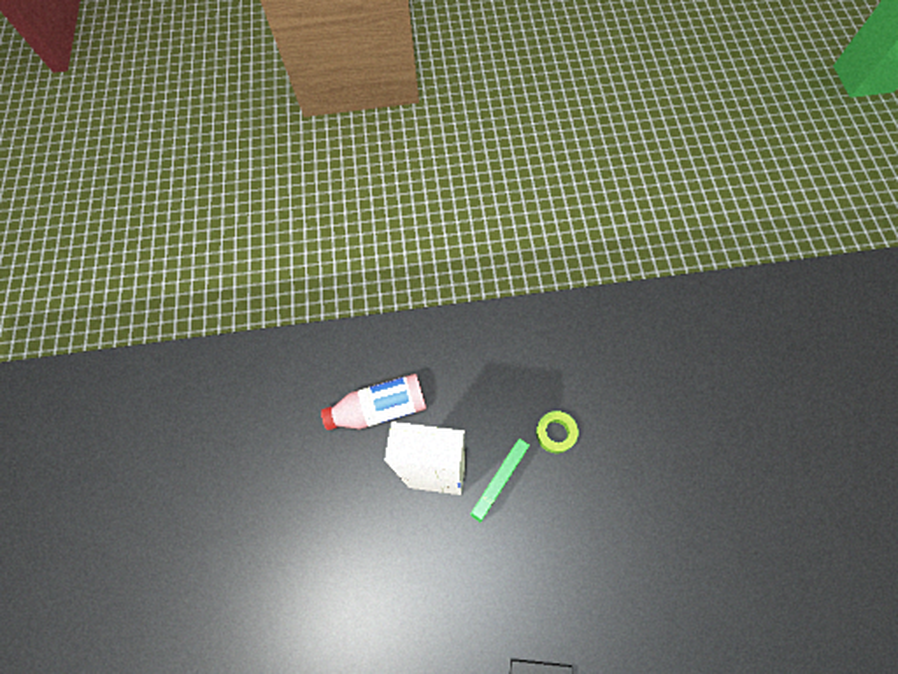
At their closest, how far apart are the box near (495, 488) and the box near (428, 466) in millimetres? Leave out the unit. 25
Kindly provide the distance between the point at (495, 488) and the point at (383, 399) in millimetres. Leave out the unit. 187
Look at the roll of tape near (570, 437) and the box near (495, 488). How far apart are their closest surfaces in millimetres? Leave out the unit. 24
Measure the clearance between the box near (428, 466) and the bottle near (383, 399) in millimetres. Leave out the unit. 58
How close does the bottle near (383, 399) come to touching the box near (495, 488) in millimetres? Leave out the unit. 128
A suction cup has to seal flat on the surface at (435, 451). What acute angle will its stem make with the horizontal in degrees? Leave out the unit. 90
